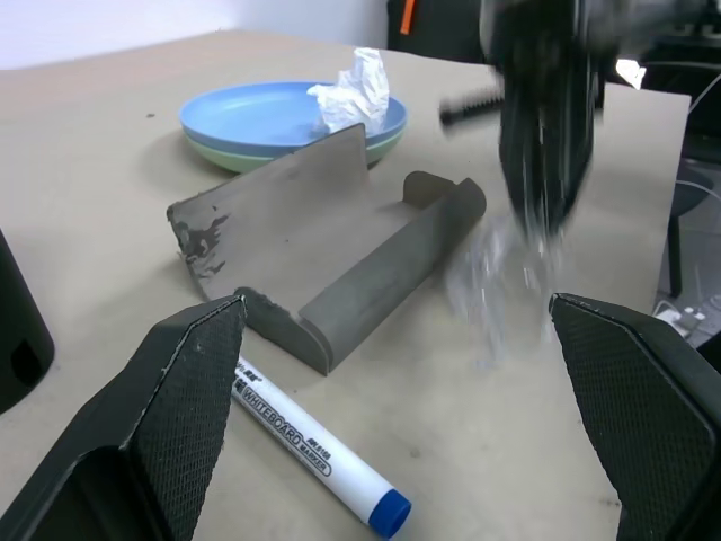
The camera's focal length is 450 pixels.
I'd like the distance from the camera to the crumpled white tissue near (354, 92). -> It's roughly 33.8cm from the lens.
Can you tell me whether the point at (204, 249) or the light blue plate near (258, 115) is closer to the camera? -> It's the point at (204, 249).
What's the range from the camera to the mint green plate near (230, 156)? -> It's about 30.7cm away.
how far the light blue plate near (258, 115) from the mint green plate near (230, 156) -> Approximately 11.3cm.
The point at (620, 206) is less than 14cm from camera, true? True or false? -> False
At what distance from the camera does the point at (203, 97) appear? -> I'd say 38.0cm.
